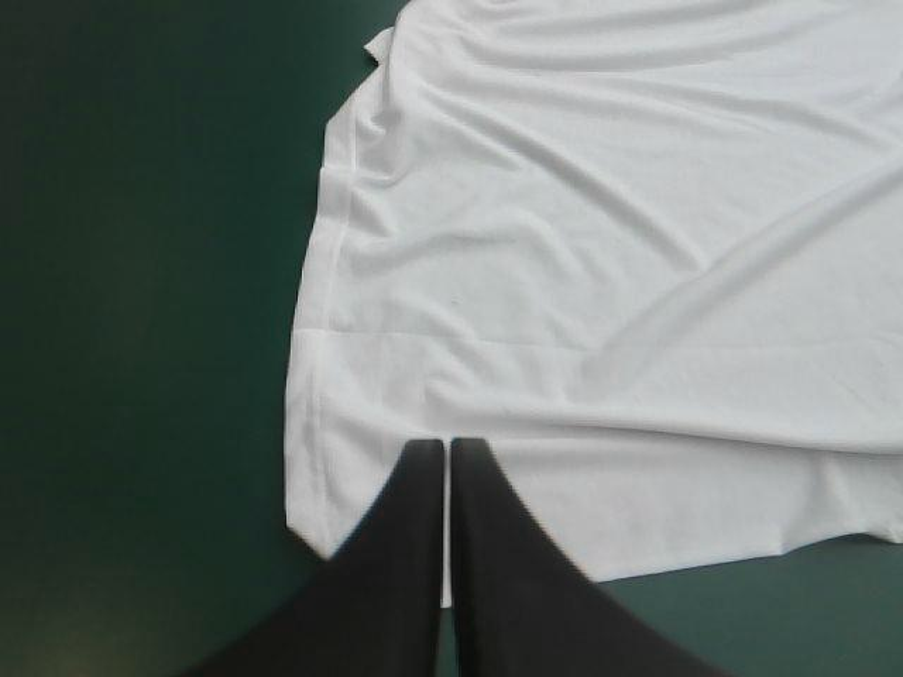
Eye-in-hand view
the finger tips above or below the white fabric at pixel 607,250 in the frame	below
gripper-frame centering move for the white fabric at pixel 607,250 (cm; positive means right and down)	10.4, 5.4
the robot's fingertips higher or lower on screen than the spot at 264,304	lower
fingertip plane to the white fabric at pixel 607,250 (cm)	32.7
